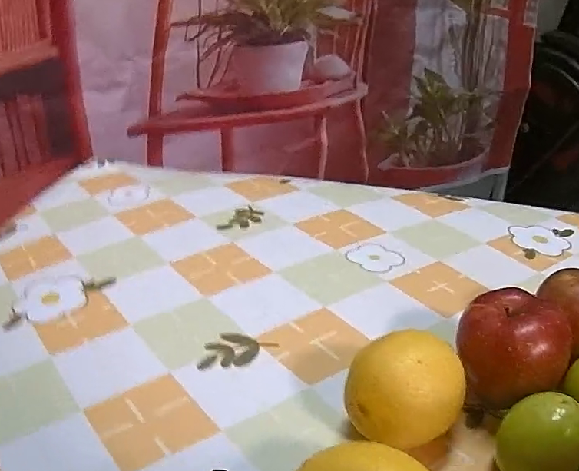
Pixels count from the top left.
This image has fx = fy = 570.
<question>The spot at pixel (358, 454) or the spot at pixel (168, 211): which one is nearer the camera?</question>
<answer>the spot at pixel (358, 454)</answer>
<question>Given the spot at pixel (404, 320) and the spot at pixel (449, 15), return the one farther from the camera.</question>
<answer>the spot at pixel (449, 15)</answer>
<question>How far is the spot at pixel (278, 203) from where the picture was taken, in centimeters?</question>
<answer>approx. 51.7 centimeters</answer>
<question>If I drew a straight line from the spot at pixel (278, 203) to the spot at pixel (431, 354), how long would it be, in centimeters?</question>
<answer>approx. 28.6 centimeters</answer>
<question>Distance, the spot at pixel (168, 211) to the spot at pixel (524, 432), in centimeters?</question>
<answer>approx. 36.2 centimeters</answer>
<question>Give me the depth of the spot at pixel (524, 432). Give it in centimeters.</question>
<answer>approx. 22.9 centimeters</answer>
